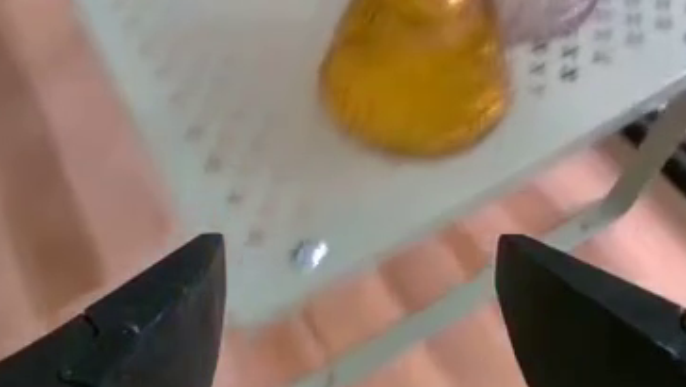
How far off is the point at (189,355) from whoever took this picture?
8.4 cm
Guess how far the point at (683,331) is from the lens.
7.2 cm
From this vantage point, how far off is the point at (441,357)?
32.7 cm
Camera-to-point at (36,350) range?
6.5 cm
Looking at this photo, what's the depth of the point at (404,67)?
19.0 cm
